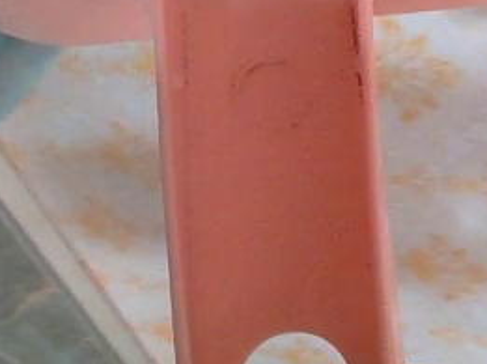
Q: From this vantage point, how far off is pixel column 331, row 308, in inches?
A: I'd estimate 3.3 inches.
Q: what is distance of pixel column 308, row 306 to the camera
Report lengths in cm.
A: I'd say 8.6 centimetres.
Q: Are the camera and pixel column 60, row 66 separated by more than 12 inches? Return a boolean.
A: True
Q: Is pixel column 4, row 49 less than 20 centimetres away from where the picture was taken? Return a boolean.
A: True
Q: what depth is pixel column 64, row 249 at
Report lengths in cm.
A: Close to 56.1 centimetres.
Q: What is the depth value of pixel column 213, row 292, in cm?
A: It's 8.6 centimetres away.
